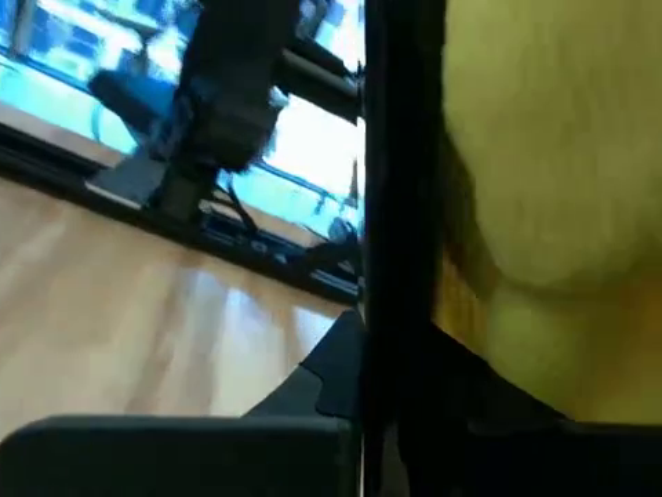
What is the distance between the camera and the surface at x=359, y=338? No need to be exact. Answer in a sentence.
From the lens, the surface at x=359, y=338 is about 83 mm away.
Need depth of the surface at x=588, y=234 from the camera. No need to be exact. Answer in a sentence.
Relative to the camera, the surface at x=588, y=234 sits at a depth of 64 mm.
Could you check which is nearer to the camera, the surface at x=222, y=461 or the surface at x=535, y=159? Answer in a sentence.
Between the surface at x=222, y=461 and the surface at x=535, y=159, the one closer to the camera is the surface at x=222, y=461.
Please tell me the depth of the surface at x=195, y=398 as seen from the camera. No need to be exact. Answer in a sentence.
In camera coordinates, the surface at x=195, y=398 has a depth of 300 mm.
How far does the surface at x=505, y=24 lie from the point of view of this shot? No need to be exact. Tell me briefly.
The scene depth at the surface at x=505, y=24 is 61 mm.
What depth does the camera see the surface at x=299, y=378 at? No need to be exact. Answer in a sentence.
Measured from the camera, the surface at x=299, y=378 is 67 mm away.
